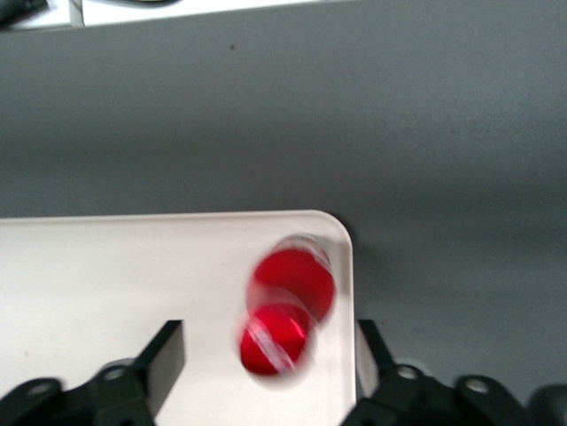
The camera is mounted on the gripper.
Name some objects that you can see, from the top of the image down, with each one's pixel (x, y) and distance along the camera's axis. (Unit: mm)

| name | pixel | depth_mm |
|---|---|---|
| red plastic bottle | [291, 289] | 166 |
| white tray | [78, 295] | 304 |

